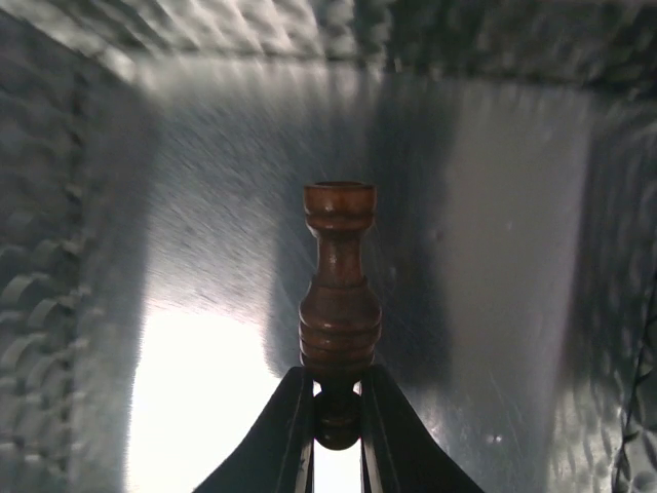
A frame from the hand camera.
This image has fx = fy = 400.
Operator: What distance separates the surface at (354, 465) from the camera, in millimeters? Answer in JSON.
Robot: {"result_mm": 125}
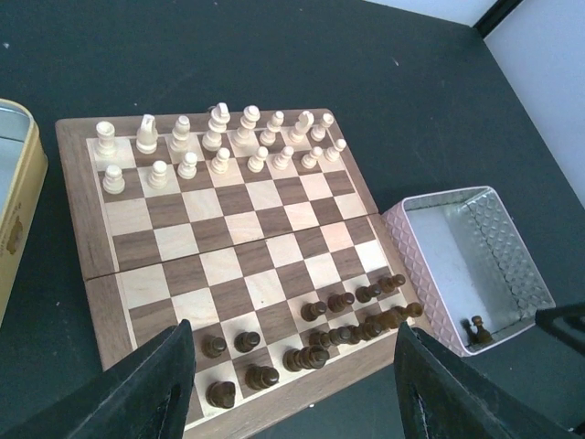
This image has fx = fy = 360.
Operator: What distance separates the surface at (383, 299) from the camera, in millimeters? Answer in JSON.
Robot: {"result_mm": 353}
